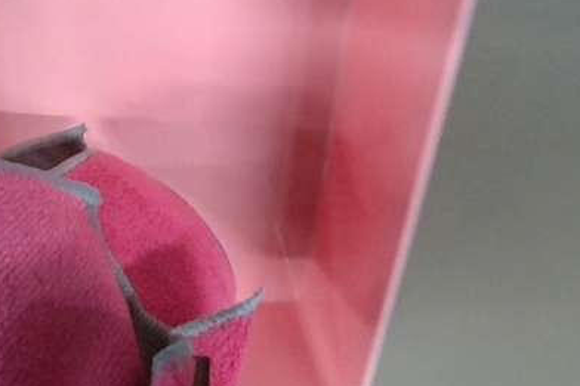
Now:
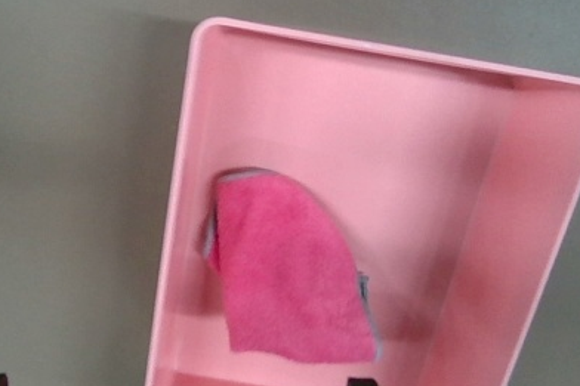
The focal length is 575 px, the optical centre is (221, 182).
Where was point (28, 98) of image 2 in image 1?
out of view
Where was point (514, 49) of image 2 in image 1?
out of view
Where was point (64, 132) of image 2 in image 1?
out of view
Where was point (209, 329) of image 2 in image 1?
hidden
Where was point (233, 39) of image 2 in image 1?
out of view
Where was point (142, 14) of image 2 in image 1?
out of view
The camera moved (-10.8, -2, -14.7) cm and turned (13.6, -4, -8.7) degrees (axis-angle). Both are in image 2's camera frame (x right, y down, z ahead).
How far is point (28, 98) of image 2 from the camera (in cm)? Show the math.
In image 1: out of view, so can't triangulate
Depth by eye ≈ 43.6 cm
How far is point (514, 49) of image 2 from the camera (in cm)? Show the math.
In image 1: out of view, so can't triangulate
Depth by eye ≈ 41.0 cm
